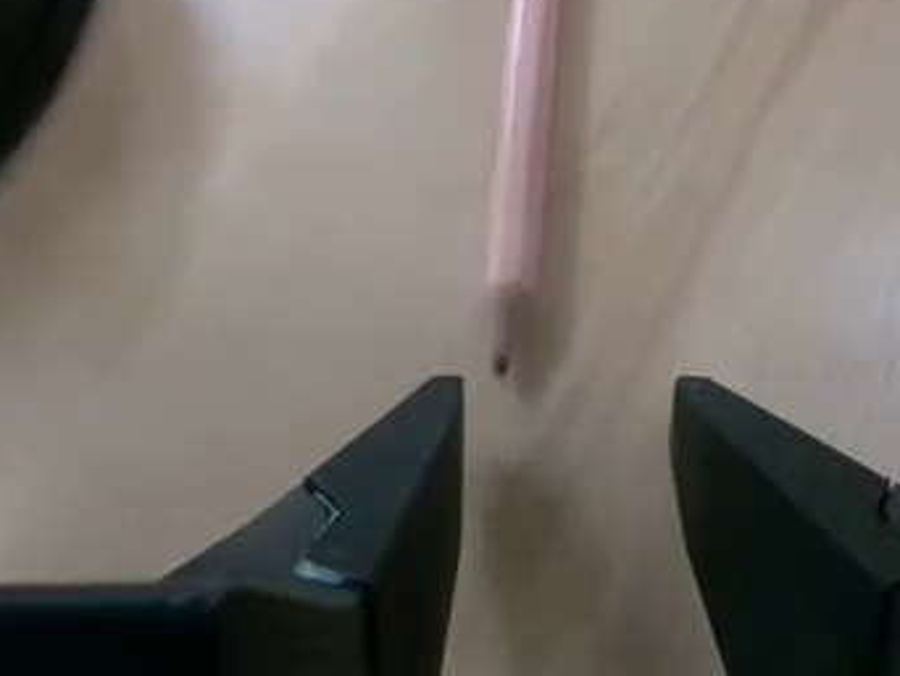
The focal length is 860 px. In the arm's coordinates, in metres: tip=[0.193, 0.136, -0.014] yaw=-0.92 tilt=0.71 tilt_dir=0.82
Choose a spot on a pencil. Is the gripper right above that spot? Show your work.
Pencil: at (532, 82)
Where the gripper would land: (584, 421)
Error right in the picture ≈ -0.005 m
Error up in the picture ≈ 0.049 m
Picture right, in the arm's axes = (cos(yaw), sin(yaw)) = (cos(-0.92), sin(-0.92)) = (0.606, -0.796)
Picture up, in the arm's axes = (-sin(yaw), cos(yaw)) = (0.796, 0.606)
Move = error right × picture right + error up × picture up = -0.005 × (0.606, -0.796) + 0.049 × (0.796, 0.606) = (0.036, 0.034) m
Target = tip + move = (0.193, 0.136) + (0.036, 0.034) = (0.229, 0.170) m
Length of the move = √(0.036² + 0.034²) = 0.050 m
Lined up (within 0.02 m)? 0.050 ≥ 0.02, so no
